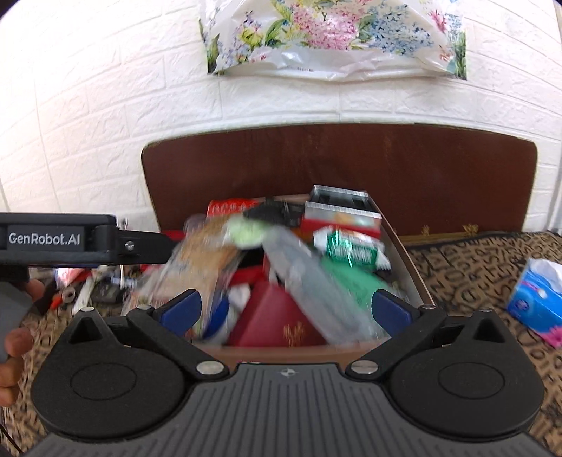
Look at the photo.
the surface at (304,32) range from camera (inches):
12.5
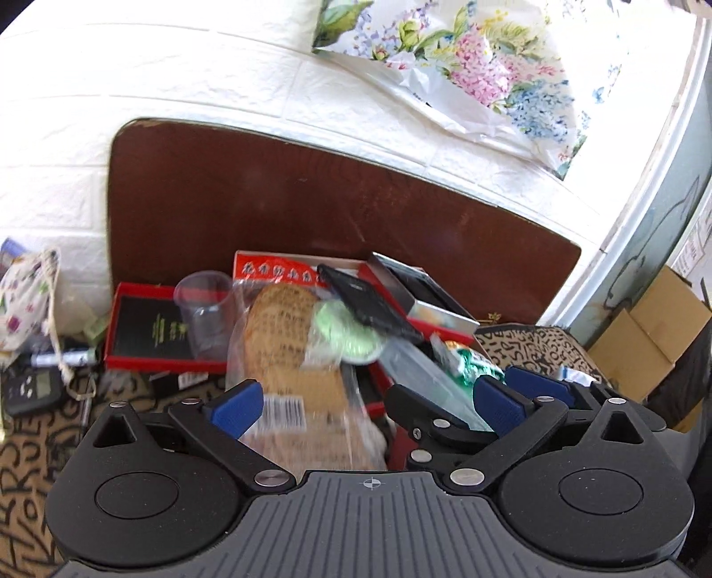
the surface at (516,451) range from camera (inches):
2.6
